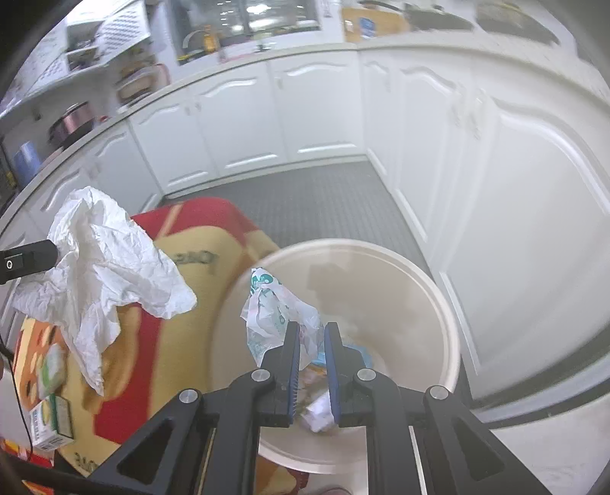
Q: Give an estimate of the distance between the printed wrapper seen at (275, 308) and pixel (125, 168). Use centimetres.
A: 145.7 centimeters
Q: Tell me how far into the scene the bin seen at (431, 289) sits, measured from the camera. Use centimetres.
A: 23.6 centimeters
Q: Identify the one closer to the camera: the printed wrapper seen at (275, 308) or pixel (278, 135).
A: the printed wrapper seen at (275, 308)
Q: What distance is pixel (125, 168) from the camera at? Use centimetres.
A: 95.8 centimeters
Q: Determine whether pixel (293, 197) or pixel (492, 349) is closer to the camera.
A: pixel (492, 349)
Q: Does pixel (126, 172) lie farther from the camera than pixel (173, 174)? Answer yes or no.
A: no
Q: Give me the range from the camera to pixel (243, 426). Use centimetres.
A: 5.1 centimeters
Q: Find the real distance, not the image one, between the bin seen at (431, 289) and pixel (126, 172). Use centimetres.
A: 151.6 centimeters
